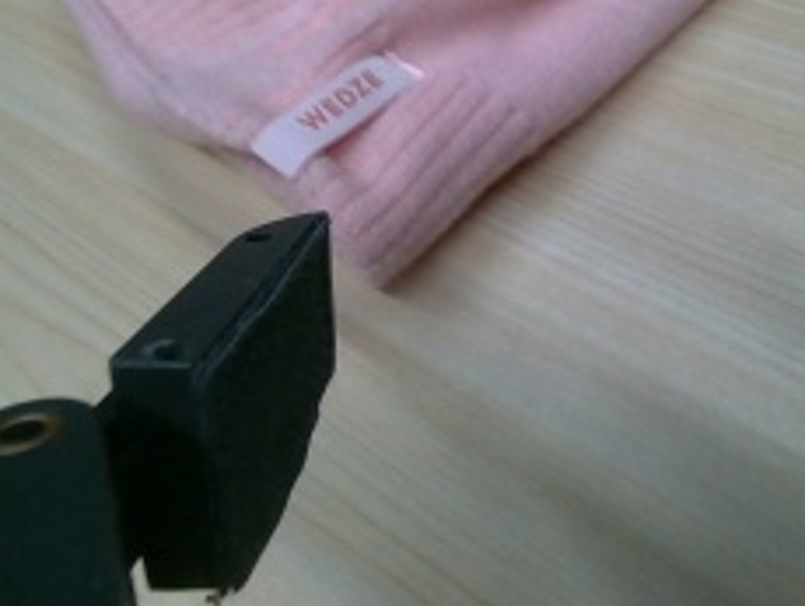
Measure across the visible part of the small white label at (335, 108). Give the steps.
Real span ≈ 3.4 cm
Edges: (268, 161), (398, 59)
Span in the image = sqrt((398 - 268)^2 + (161 - 59)^2) = 165 px
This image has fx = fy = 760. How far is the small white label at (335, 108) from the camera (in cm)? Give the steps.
Distance from the camera = focal length * real span / span in the image = 760 * 3.4 / 165 = 15.7 cm
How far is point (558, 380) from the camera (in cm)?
13.7
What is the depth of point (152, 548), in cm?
6.7
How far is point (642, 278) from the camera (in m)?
0.145
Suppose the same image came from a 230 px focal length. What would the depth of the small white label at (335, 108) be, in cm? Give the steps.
Distance from the camera = focal length * real span / span in the image = 230 * 3.4 / 165 = 4.7 cm
